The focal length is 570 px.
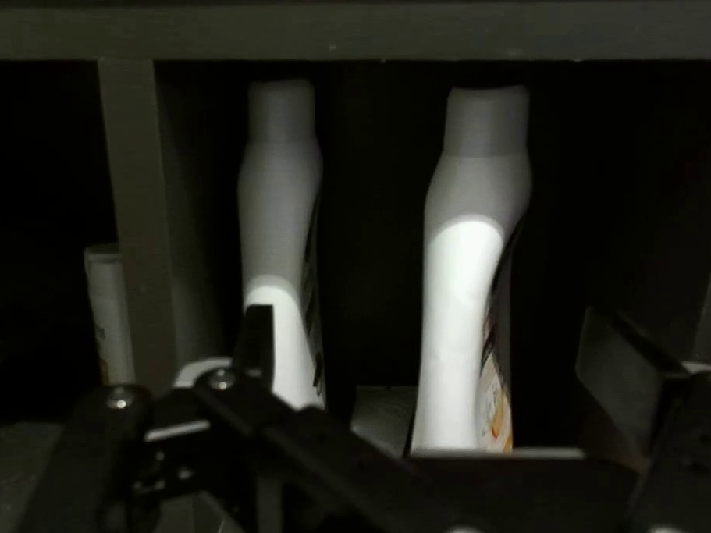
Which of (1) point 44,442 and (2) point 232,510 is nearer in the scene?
(2) point 232,510

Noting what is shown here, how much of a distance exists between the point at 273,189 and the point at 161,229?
0.224ft

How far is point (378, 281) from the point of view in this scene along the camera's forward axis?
391 millimetres

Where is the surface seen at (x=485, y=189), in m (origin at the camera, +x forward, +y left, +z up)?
(0.232, -0.051, 0.031)

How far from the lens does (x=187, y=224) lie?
0.227 meters

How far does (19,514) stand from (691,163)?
0.361 metres

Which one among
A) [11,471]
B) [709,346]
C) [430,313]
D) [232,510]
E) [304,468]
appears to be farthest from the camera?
[11,471]

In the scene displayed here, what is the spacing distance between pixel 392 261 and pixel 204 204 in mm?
168

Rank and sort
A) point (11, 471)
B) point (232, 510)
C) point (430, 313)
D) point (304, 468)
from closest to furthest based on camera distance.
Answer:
point (304, 468) < point (232, 510) < point (430, 313) < point (11, 471)

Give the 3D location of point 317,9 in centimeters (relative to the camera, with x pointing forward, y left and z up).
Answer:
(17.6, 1.2, 7.9)

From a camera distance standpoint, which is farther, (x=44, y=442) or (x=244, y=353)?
(x=44, y=442)

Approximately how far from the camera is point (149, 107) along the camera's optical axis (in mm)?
190

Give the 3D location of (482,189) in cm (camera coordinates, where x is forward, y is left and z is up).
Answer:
(23.2, -5.0, 3.1)

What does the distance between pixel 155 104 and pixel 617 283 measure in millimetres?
209

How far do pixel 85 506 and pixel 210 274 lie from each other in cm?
18.2

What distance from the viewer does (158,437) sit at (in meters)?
0.106

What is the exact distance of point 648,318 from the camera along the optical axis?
0.786 feet

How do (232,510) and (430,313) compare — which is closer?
(232,510)

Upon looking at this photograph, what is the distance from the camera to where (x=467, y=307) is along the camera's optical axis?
0.778 ft

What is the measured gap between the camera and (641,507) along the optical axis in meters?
0.077

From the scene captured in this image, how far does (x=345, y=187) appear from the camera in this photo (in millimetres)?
366

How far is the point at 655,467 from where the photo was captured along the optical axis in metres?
0.087

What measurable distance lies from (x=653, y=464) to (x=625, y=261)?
187 mm
